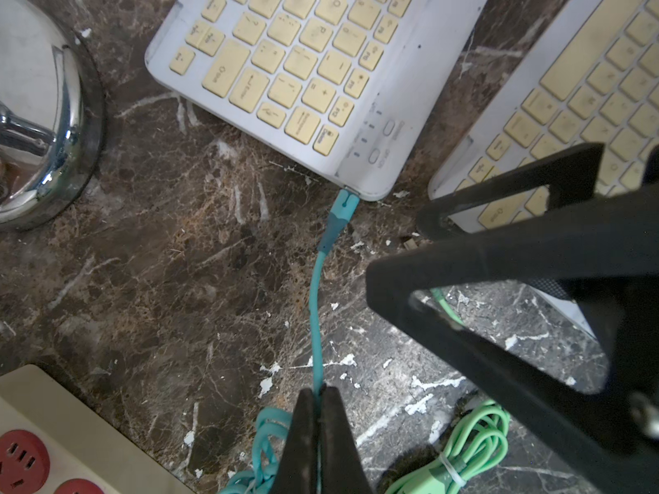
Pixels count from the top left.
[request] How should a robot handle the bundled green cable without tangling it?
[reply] Grip the coil near its tie
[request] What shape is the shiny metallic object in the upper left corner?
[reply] It is round, with a curved rim.
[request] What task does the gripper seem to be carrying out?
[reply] It seems to be handling a teal cable whose connector is up against the edge of a white keyboard.
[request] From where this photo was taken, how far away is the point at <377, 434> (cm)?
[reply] The camera is separated from the point at <377, 434> by 18.3 centimetres.
